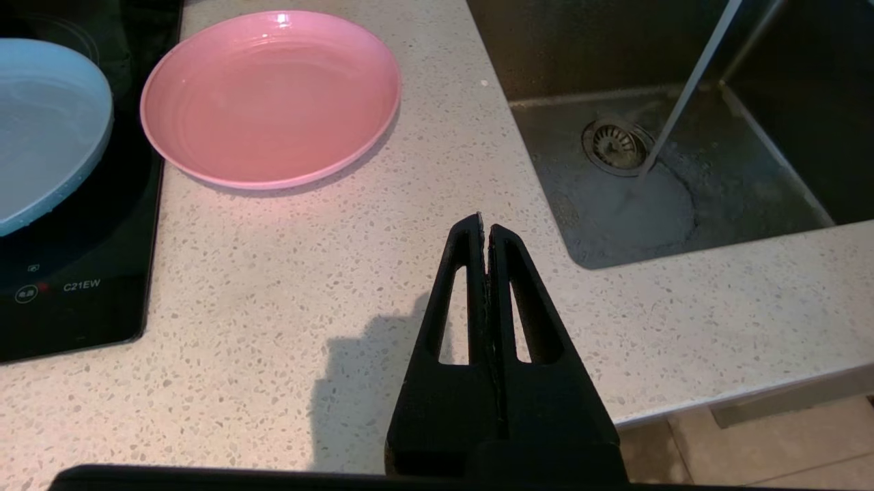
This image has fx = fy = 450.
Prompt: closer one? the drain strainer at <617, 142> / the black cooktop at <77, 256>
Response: the black cooktop

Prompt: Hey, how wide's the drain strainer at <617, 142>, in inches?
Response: approximately 3.9 in

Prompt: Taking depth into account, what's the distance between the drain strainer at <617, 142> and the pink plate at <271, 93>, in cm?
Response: approximately 51.9 cm

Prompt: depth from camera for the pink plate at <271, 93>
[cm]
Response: approximately 37.7 cm

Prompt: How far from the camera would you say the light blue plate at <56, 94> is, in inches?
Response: approximately 13.6 in

